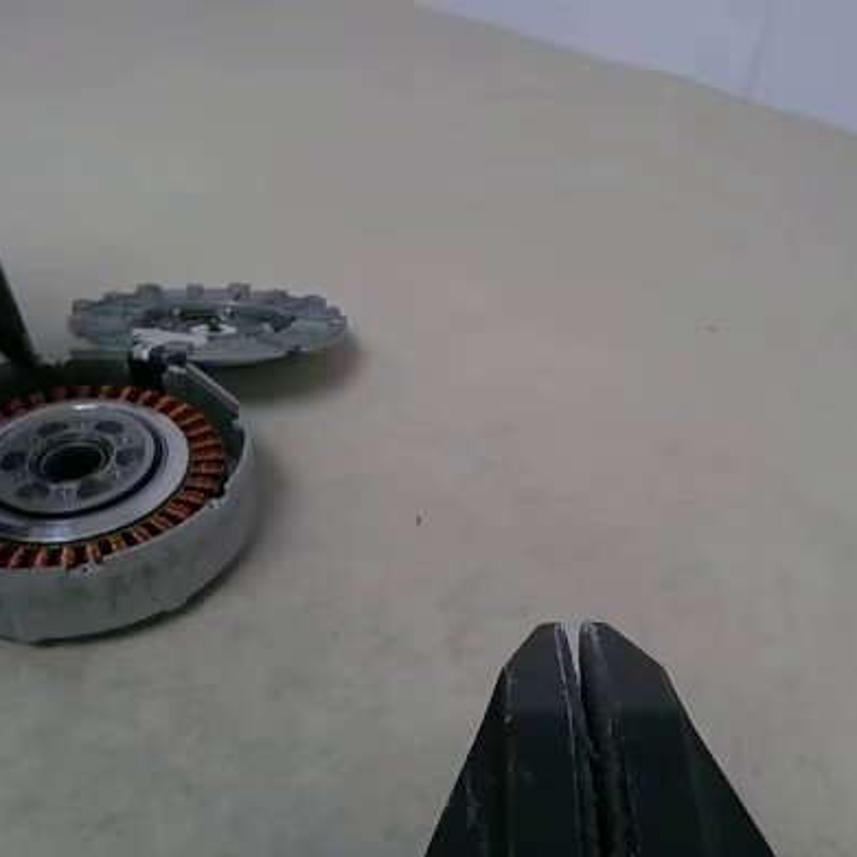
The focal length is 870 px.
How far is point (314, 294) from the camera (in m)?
0.313
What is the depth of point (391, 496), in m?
0.234
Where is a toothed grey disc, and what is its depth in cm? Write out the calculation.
Position in the image: (213, 325)
Opposite edges: (69, 325), (347, 325)
Apparent span = 347 − 69 = 278 px
Actual span ≈ 8.3 cm
Depth = focal length × actual span / apparent span = 870 × 8.3 / 278 = 26.0 cm
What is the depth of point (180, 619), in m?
0.198
